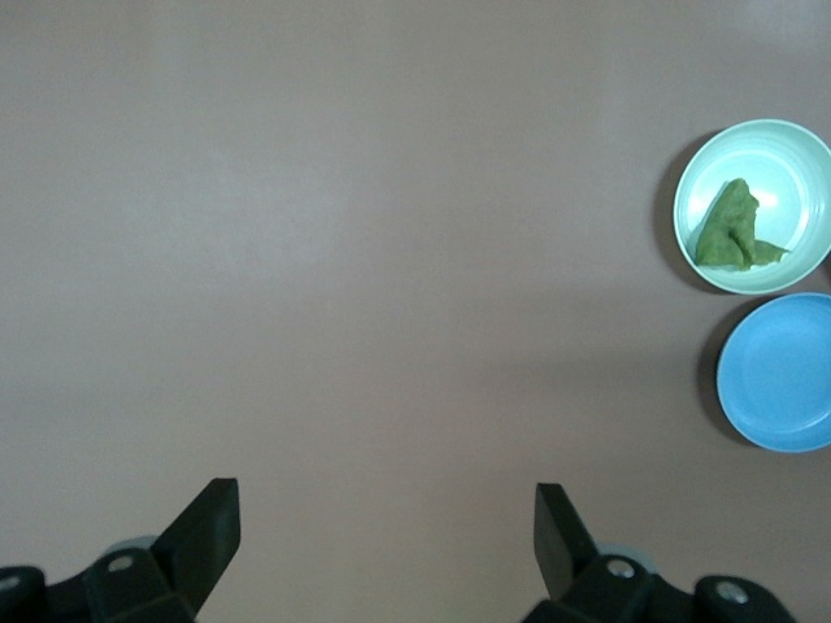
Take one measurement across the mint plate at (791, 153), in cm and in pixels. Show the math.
Actual size ≈ 19.8 cm
Edge pixels: (751, 121), (751, 293)
Size in pixels = 293 - 121 = 172 px
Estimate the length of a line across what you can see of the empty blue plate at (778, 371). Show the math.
Actual size ≈ 18.7 cm
Edge pixels: (773, 300), (773, 451)
Size in pixels = 451 - 300 = 151 px
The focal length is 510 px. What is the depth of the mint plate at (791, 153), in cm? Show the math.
Depth = focal length × actual size / size in pixels = 510 × 19.8 / 172 = 58.7 cm
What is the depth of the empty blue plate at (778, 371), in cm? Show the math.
Depth = focal length × actual size / size in pixels = 510 × 18.7 / 151 = 63.2 cm
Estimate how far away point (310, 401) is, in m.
0.632
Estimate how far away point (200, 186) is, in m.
0.598
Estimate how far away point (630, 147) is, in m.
0.594
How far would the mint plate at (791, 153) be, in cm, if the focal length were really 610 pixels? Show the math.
Depth = focal length × actual size / size in pixels = 610 × 19.8 / 172 = 70.2 cm
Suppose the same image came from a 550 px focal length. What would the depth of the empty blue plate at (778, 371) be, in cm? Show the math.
Depth = focal length × actual size / size in pixels = 550 × 18.7 / 151 = 68.1 cm
